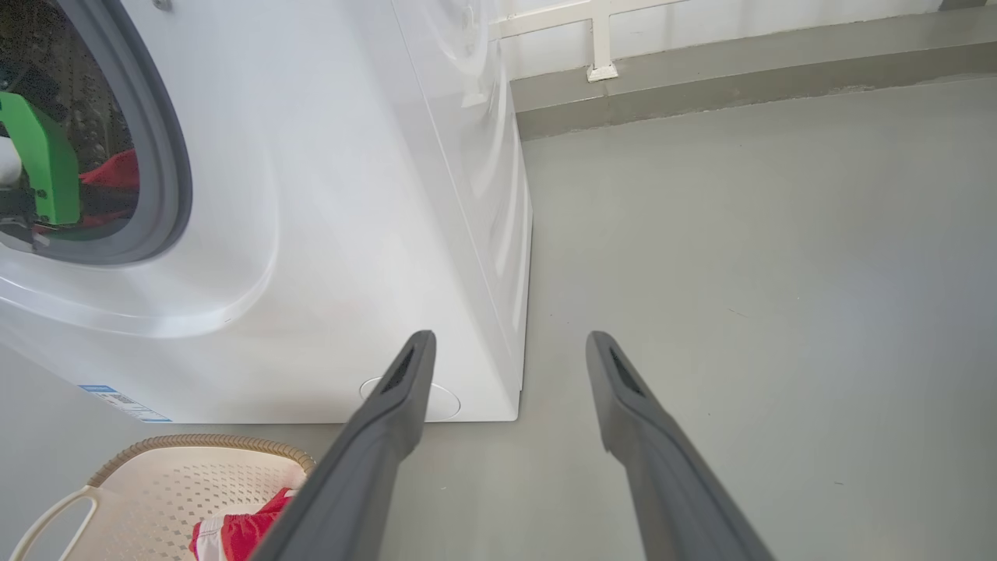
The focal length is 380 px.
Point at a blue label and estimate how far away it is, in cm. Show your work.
Pixel: (118, 401)
Opposite edges: (89, 385), (160, 423)
Size in pixels = √((160 − 89)² + (423 − 385)²) = 81 px
Physical size ≈ 10.6 cm
Depth = focal length × physical size / size in pixels = 380 × 10.6 / 81 = 49.7 cm
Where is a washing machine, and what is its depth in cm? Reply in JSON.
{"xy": [351, 194], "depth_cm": 21.6}
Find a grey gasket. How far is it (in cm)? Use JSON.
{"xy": [167, 156], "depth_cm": 22.8}
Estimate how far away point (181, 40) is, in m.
0.180
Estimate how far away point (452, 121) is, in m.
0.266
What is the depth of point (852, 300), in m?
0.433
